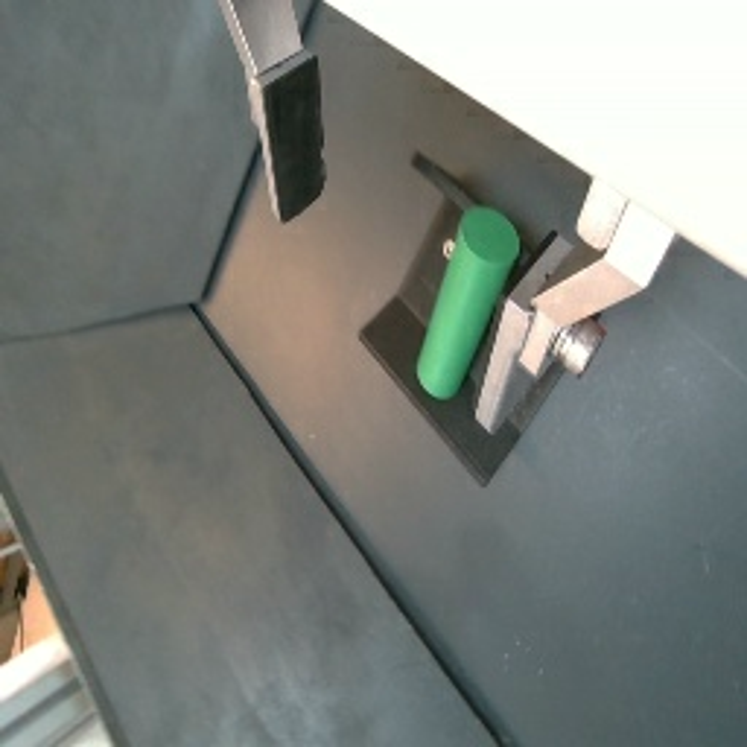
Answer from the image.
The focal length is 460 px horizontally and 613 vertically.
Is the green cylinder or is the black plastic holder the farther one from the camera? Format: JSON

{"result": "black plastic holder"}

